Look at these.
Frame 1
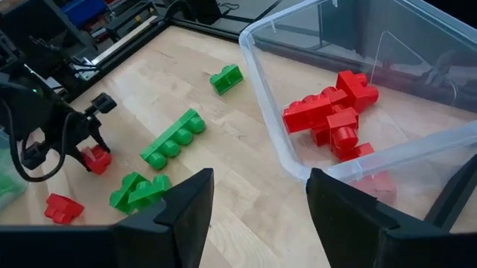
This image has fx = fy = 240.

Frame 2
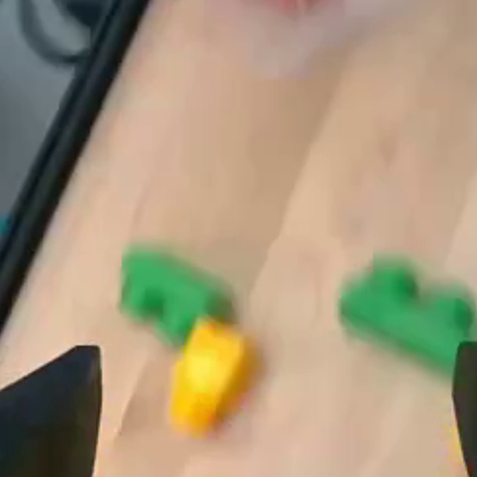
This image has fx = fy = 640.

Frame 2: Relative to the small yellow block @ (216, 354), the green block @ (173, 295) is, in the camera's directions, 2.4cm to the left, 3.1cm up and 1.8cm forward.
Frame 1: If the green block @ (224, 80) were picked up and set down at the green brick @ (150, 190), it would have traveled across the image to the left.
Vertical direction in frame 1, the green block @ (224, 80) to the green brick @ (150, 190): down.
